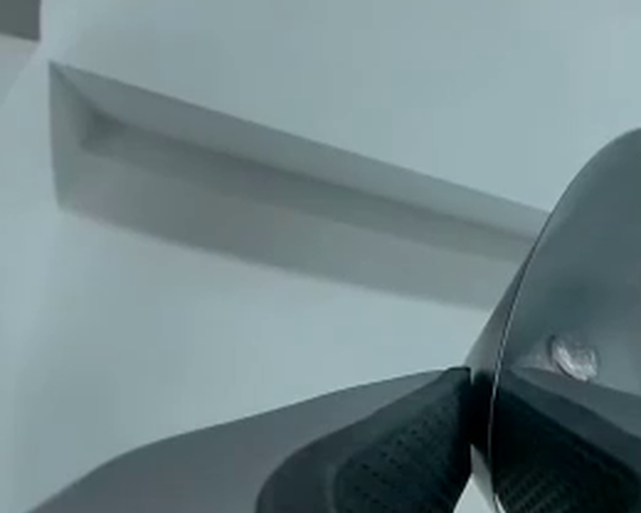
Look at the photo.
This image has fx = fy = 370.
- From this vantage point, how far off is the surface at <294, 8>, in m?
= 0.490
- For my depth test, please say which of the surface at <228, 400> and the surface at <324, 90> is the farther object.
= surface at <228, 400>
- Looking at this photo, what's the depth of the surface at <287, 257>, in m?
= 0.607
